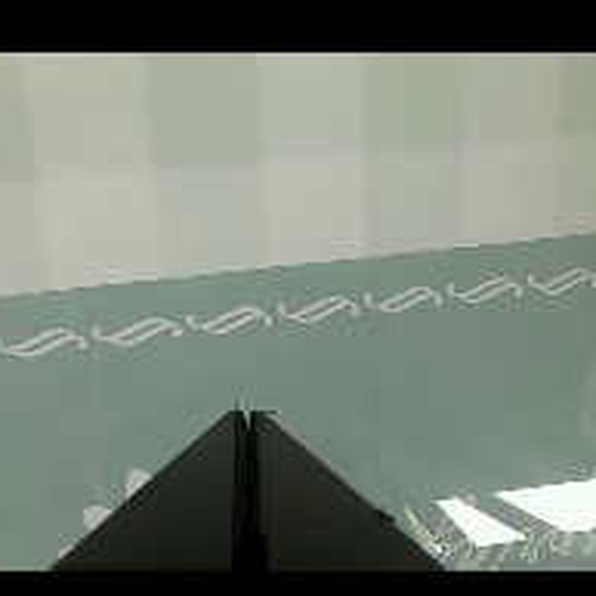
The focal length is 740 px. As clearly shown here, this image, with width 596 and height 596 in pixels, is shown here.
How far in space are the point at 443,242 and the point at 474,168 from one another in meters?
0.03

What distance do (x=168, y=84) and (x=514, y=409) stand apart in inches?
7.80

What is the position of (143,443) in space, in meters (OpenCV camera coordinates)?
(-0.061, 0.057, 0.289)

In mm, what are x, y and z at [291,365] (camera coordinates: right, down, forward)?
(-2, 27, 297)

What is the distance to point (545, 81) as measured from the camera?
0.30 meters

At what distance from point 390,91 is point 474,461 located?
0.16 meters

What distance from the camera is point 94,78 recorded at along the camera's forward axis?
0.836 feet

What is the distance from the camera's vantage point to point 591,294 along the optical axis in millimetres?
325

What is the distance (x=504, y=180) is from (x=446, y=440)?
11.2 centimetres

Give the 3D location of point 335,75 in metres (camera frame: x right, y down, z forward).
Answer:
(0.013, -0.082, 0.277)

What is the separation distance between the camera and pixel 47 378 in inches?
10.80

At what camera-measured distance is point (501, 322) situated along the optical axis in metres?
0.32

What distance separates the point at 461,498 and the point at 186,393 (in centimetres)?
13.4

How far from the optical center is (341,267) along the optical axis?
294 mm

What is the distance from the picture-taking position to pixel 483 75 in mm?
291

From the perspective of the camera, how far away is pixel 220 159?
27.3 centimetres

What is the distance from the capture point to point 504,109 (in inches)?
11.69

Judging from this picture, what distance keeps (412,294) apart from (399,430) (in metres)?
0.06
